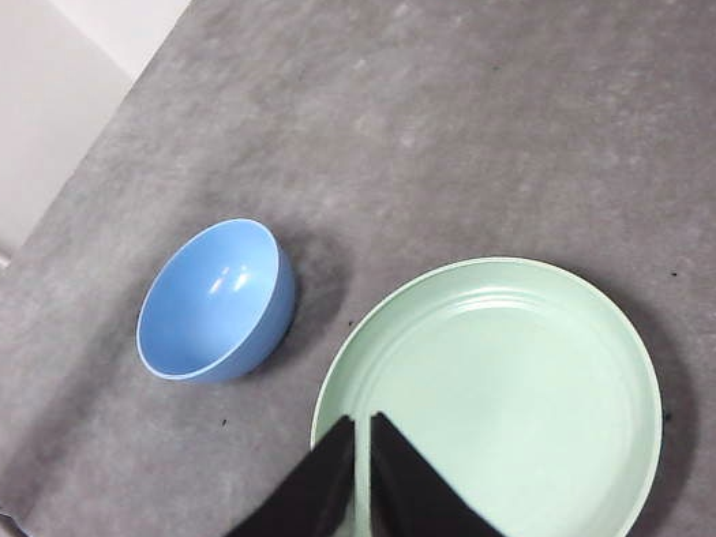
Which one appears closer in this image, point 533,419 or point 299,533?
point 299,533

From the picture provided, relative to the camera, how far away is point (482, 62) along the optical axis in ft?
1.696

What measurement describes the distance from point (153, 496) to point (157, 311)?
0.463ft

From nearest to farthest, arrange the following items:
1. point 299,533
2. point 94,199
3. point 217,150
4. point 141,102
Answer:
point 299,533 < point 217,150 < point 94,199 < point 141,102

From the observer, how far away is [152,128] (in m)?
0.773

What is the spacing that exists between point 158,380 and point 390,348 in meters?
0.230

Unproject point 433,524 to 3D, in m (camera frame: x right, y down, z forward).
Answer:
(0.010, 0.034, 0.080)

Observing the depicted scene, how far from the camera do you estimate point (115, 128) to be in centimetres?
83.0

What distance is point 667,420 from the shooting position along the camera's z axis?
1.010 ft

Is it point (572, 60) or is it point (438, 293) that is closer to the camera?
point (438, 293)

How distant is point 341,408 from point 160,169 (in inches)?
17.19

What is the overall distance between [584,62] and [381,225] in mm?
191

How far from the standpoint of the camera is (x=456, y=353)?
15.14 inches

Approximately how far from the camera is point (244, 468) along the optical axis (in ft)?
1.396

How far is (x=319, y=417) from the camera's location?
0.379 meters

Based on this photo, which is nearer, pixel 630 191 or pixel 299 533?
pixel 299 533

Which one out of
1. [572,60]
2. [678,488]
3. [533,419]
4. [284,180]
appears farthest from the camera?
[284,180]

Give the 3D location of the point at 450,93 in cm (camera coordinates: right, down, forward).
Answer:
(7.7, -14.6, 51.7)

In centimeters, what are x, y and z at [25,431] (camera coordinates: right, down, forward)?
(-31.5, 15.4, 58.1)

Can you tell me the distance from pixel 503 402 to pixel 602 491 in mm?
72

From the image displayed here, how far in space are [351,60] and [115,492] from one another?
44.7 centimetres

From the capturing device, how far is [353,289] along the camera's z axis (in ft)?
1.508

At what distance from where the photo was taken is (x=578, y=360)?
0.338 metres
